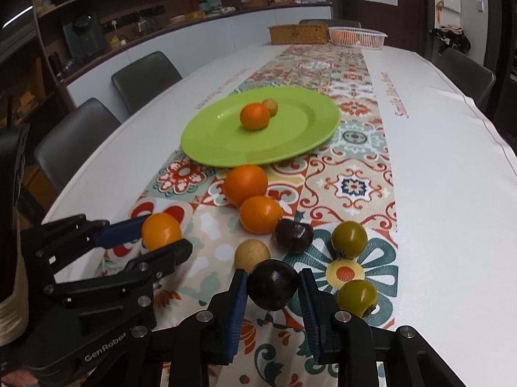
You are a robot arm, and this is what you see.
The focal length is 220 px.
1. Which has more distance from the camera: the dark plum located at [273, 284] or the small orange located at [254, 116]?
small orange
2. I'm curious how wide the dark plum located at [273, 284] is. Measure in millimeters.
27
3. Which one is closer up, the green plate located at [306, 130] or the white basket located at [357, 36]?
green plate
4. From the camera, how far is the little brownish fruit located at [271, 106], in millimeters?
285
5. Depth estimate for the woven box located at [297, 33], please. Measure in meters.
0.708
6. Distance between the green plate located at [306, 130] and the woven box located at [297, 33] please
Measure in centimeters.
81.8
